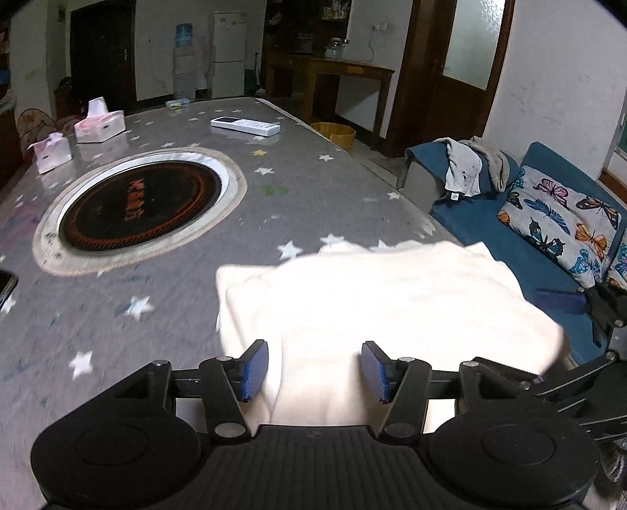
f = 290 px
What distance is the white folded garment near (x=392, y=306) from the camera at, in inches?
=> About 8.2 in.
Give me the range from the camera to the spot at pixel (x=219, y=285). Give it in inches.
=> About 8.2 in.
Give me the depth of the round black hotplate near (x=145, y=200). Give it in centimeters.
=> About 31.9 cm.
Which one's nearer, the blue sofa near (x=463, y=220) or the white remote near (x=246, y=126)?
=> The white remote.
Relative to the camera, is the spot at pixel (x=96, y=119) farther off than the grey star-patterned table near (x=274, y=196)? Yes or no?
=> Yes.
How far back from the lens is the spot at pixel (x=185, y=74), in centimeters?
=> About 328.3 cm.
